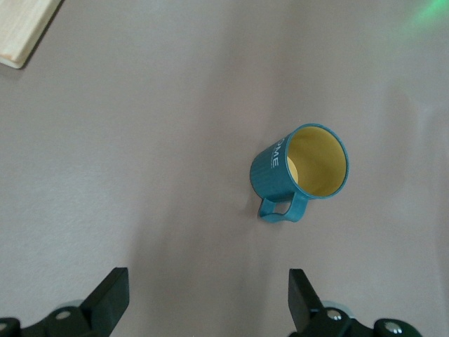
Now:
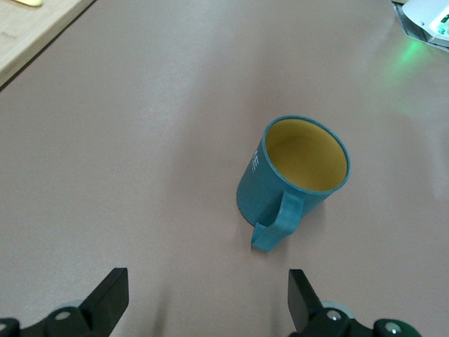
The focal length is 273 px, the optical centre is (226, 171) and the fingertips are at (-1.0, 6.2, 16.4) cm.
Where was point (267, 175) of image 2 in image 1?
[284, 177]
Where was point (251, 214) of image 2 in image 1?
[262, 191]
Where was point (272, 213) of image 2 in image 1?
[281, 199]
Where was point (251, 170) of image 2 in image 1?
[270, 165]
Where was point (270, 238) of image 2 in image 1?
[278, 218]
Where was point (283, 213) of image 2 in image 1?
[292, 209]
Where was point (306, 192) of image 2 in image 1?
[312, 197]
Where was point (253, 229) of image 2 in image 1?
[261, 201]
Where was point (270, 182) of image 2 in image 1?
[285, 182]
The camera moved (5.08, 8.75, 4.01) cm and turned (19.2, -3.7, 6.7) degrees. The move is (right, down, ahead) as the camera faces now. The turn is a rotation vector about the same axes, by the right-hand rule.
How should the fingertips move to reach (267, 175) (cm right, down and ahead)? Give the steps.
In image 1: (284, 177)
Lens distortion: small
Without the rotation = (284, 177) rotated by (-19.2, 3.7, -6.7) degrees = (313, 265)
Parallax in y = 265 - 175 = 90 px
Pixels from centre = 265 - 171 = 94 px
Depth = (focal length * move down - pixels from centre * move ahead) / parallax = (273 * 8.75 - 94 * 4.01) / 90 = (2388.75 - 376.94) / 90 = 2011.81 / 90 = 22.4 cm
Right of the camera = (x - centre x) * depth / focal length = (267 - 226) * 22.4 / 273 = 3.4 cm
Down from the camera = (y - centre y) * depth / focal length = (175 - 171) * 22.4 / 273 = 0.3 cm
Offset = (right, down, depth) - fingertips = (3.4, 0.3, 22.4) - (-1.0, 6.2, 16.4) = (4.4, -5.9, 6.0) cm
Would the fingertips close on that exact spot? no
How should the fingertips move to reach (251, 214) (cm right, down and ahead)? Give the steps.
In image 1: (262, 191)
Lens distortion: small
Without the rotation = (262, 191) rotated by (-19.2, 3.7, -6.7) degrees = (292, 284)
Parallax in y = 284 - 214 = 70 px
Pixels from centre = 284 - 171 = 113 px
Depth = (focal length * move down - pixels from centre * move ahead) / parallax = (273 * 8.75 - 113 * 4.01) / 70 = (2388.75 - 453.13) / 70 = 1935.62 / 70 = 27.7 cm
Right of the camera = (x - centre x) * depth / focal length = (251 - 226) * 27.7 / 273 = 2.5 cm
Down from the camera = (y - centre y) * depth / focal length = (214 - 171) * 27.7 / 273 = 4.4 cm
Offset = (right, down, depth) - fingertips = (2.5, 4.4, 27.7) - (-1.0, 6.2, 16.4) = (3.5, -1.8, 11.3) cm
Would the fingertips close on that exact spot? no
